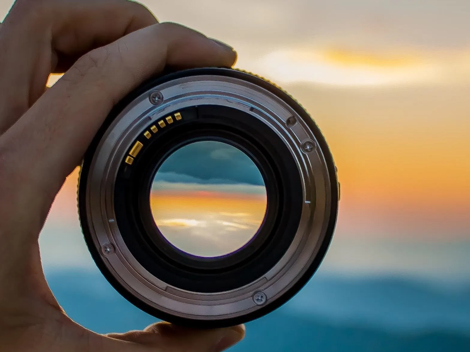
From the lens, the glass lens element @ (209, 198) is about 17.1 cm away.
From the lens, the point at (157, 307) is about 16.8 cm away.
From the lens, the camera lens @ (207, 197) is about 17.1 cm away.
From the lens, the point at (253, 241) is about 16.8 cm away.
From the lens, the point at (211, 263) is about 16.9 cm away.
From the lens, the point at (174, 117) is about 16.7 cm away.
